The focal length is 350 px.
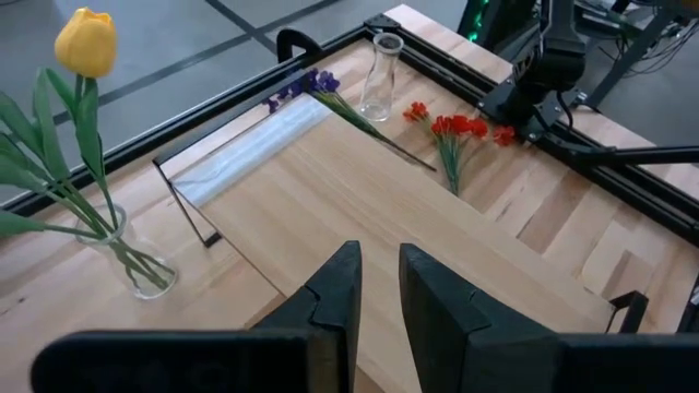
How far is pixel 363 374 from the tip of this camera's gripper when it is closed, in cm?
20.6

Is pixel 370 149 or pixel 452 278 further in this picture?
pixel 370 149

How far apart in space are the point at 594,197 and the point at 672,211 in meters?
0.116

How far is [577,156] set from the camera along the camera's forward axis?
606mm

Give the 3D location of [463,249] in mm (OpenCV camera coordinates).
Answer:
(109, 49, 343)

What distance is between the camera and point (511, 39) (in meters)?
2.085

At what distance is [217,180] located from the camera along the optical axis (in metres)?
0.363

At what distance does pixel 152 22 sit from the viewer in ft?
6.933

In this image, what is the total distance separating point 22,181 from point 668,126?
2845 millimetres

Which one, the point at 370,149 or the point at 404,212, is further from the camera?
the point at 370,149

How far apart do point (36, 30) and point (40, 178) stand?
242.8 centimetres

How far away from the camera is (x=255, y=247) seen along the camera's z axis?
1.074ft

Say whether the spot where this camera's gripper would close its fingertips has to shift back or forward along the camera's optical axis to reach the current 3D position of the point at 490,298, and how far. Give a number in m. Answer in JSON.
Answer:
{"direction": "back", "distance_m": 0.039}

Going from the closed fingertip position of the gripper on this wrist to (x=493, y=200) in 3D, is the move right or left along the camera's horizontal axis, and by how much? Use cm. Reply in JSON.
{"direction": "right", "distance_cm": 21.5}

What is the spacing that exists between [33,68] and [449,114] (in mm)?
2209

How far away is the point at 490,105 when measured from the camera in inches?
25.80

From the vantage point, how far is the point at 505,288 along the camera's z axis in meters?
0.324

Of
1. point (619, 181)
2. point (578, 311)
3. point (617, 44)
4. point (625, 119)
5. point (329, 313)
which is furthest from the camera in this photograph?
point (617, 44)

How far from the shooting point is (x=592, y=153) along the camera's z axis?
594 mm

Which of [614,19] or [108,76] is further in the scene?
[614,19]

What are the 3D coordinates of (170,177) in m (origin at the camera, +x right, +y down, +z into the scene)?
(-0.184, -0.023, 0.359)

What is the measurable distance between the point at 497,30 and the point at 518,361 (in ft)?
7.193

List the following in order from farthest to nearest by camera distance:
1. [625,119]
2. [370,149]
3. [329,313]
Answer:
[625,119], [370,149], [329,313]

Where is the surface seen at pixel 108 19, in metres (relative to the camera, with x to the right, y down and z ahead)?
(-0.168, -0.125, 0.242)

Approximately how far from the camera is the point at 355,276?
8.1cm

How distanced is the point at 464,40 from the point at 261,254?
714 mm

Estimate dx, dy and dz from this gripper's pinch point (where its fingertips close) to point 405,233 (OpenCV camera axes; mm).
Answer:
(43, 14, 239)
